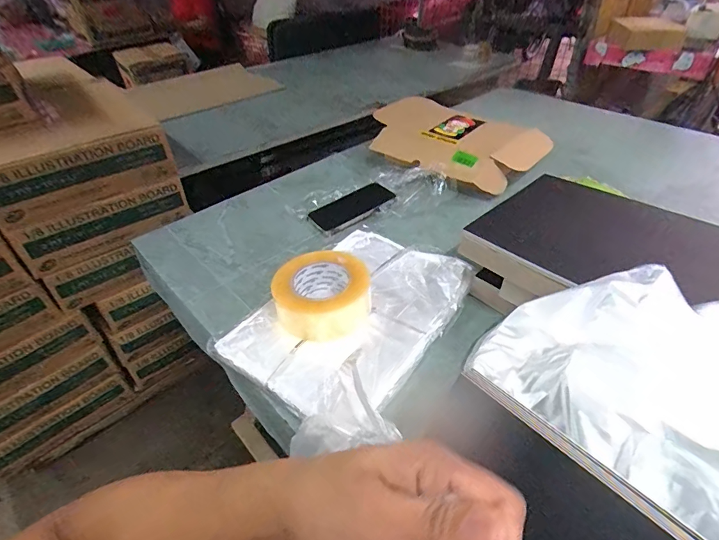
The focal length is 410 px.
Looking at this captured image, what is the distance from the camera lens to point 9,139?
4.882ft

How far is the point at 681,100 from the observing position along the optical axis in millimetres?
1710

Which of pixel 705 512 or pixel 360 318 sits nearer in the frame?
pixel 705 512

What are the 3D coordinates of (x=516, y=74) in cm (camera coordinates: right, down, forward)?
(94.8, -118.0, 248.4)

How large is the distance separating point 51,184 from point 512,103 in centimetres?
136.0

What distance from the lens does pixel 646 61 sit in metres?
1.800

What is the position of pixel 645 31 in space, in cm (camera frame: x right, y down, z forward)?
(122.0, -101.8, 175.4)

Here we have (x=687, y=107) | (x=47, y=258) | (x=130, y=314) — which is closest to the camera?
(x=47, y=258)

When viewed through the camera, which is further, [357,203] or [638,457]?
[357,203]

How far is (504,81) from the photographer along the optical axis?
8.251 ft

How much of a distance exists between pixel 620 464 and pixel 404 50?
2624 mm

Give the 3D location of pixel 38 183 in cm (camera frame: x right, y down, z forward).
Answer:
(-84.9, -22.7, 108.8)

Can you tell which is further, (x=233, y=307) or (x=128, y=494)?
(x=233, y=307)

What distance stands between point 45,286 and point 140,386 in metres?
0.494

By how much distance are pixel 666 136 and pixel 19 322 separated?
1.797m

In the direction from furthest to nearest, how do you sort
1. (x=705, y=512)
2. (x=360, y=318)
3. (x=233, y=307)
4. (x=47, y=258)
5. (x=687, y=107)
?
(x=687, y=107), (x=47, y=258), (x=233, y=307), (x=360, y=318), (x=705, y=512)

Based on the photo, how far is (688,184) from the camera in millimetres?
877

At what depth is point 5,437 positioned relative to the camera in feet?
4.087

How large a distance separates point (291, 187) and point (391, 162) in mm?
229

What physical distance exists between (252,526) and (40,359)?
52.35 inches

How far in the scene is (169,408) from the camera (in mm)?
1571

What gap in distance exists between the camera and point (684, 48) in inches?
66.94

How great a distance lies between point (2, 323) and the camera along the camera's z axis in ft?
3.656
